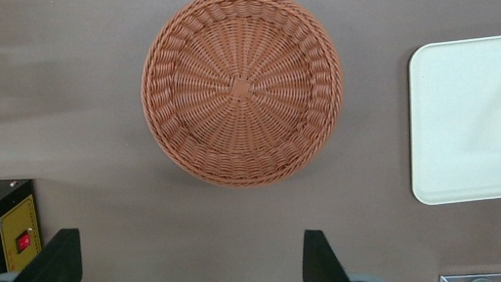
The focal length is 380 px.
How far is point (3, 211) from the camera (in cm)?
55.3
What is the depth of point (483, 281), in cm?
65.1
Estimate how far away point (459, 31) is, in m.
0.581
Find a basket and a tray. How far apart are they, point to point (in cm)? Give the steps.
Basket: pixel (242, 86), depth ~ 59.3 cm
Tray: pixel (455, 130), depth ~ 60.8 cm
Gap across the image ~ 35.2 cm
Depth gap = 60.8 - 59.3 = 1.5 cm
Straight-line distance = sqrt(gap across the image**2 + depth gap**2) = sqrt(35.2**2 + 1.5**2) = 35.2 cm
